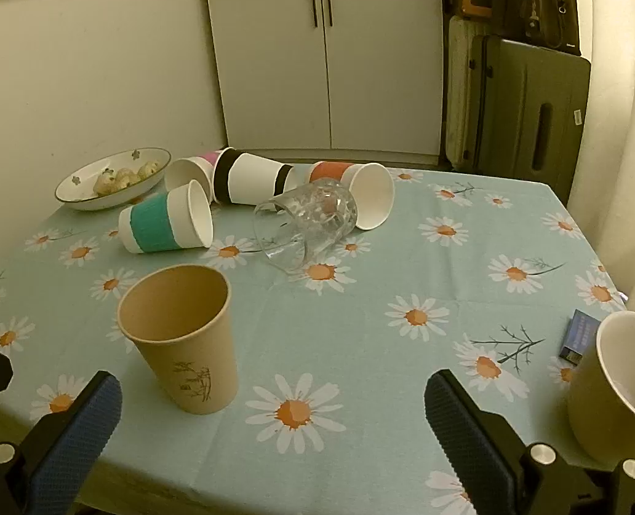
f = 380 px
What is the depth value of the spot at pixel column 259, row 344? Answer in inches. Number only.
11.4

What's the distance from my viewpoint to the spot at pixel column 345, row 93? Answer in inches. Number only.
60.8

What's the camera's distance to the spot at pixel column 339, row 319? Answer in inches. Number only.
12.3

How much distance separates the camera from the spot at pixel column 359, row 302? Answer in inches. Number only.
13.0

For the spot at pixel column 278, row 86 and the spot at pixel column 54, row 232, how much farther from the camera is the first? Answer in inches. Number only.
43.7

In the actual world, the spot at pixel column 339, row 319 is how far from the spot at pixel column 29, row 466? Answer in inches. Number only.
10.6

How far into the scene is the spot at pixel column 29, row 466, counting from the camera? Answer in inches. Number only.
2.1

